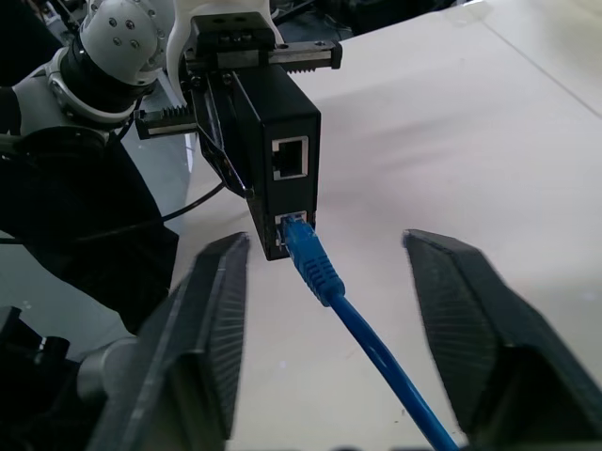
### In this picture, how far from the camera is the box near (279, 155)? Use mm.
around 122 mm

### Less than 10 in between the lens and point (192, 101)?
yes

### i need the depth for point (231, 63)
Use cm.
around 15.3 cm

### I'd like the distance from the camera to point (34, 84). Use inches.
around 10.5 in

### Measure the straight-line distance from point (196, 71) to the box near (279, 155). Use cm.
around 6.4 cm

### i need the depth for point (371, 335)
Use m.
around 0.092 m

